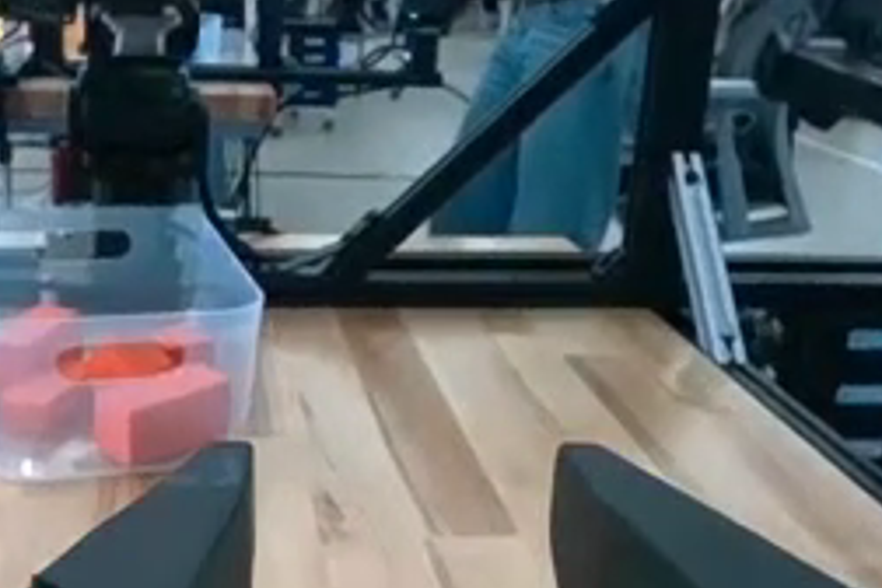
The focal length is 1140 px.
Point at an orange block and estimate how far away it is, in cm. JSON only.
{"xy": [159, 418], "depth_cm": 54.1}
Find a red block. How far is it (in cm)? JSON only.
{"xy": [36, 334], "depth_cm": 51.8}
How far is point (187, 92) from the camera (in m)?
0.73
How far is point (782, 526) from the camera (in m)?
0.51
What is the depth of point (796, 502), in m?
0.53
